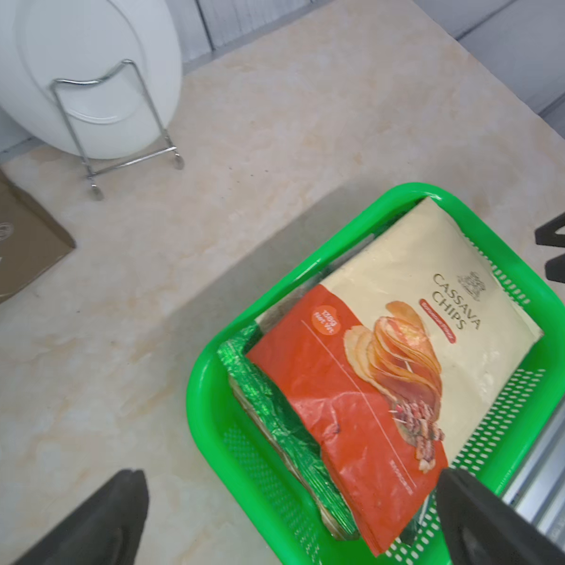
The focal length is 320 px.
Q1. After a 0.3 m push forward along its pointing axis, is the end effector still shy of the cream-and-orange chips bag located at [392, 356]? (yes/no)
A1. No.

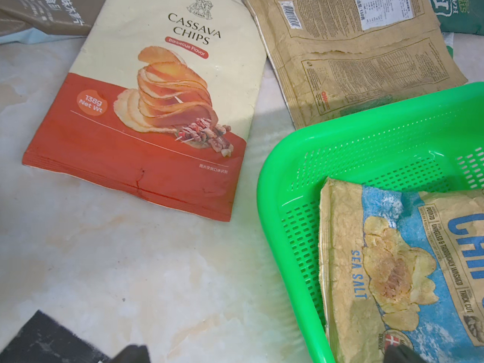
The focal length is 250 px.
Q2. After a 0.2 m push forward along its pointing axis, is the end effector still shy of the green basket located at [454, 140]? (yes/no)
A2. Yes.

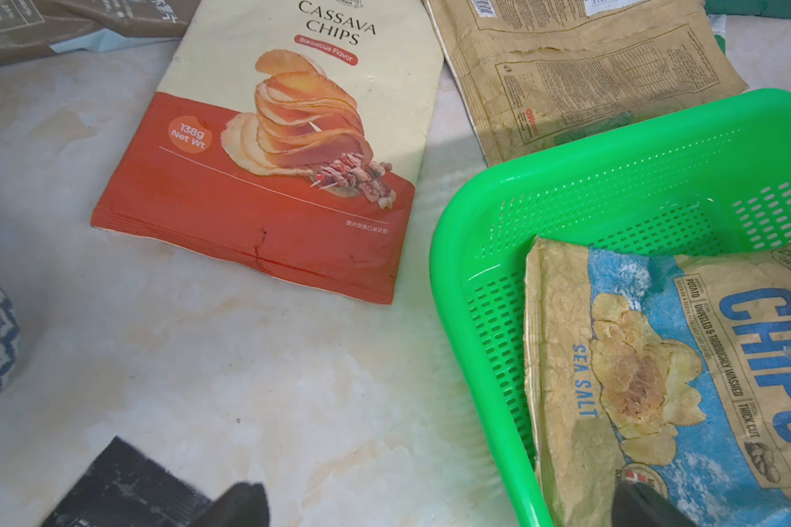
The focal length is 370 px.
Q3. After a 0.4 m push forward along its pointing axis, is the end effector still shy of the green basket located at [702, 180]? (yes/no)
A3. No.

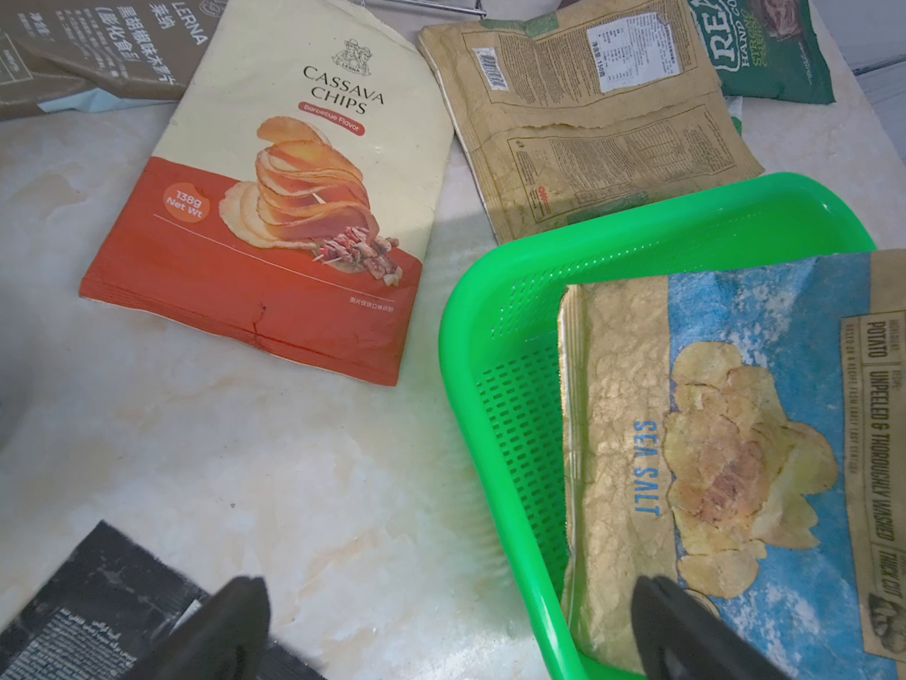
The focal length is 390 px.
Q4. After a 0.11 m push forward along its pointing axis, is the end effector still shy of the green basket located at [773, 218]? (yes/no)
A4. Yes.

